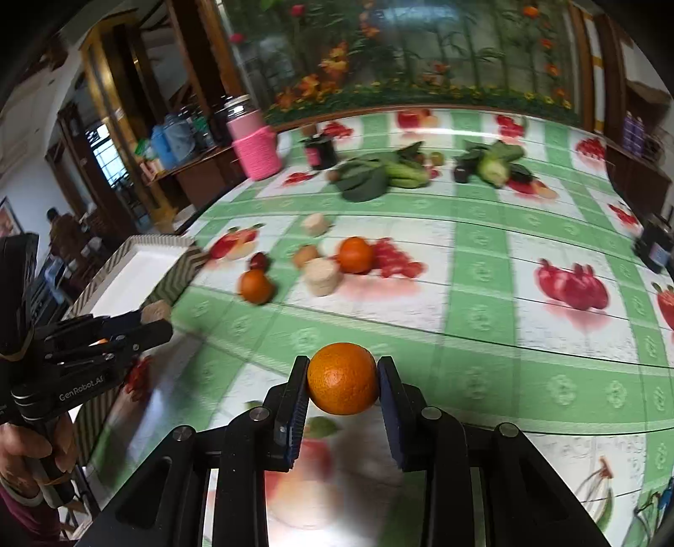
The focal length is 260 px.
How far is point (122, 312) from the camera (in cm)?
28.0
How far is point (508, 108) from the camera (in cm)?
74.8
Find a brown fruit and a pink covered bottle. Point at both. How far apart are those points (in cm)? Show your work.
Brown fruit: pixel (256, 289), depth ≈ 22.0 cm
Pink covered bottle: pixel (253, 139), depth ≈ 41.4 cm
Difference across the image ≈ 31.5 cm
Depth difference = 41.4 - 22.0 = 19.4 cm
Total distance = sqrt(difference across the image^2 + depth difference^2) = sqrt(31.5^2 + 19.4^2) = 37.0 cm
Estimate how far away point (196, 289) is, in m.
0.280
